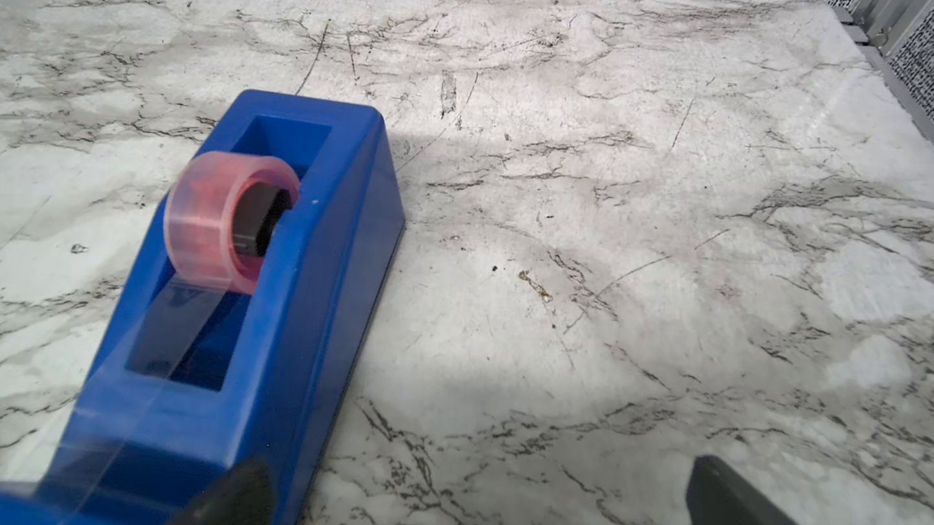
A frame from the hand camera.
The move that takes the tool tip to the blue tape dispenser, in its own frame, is 57 millimetres to the left, 37 millimetres up and 63 millimetres forward.
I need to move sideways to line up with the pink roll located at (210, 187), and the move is 80 millimetres to the left.
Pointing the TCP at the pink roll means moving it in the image up.
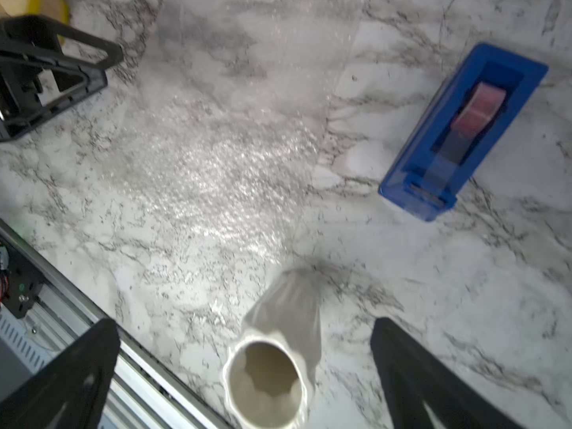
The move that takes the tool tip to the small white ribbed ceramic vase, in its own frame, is 18 millimetres to the right, 64 millimetres down and 44 millimetres forward.
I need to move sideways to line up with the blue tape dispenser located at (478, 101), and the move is 200 millimetres to the right.
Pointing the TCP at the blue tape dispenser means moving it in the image up.
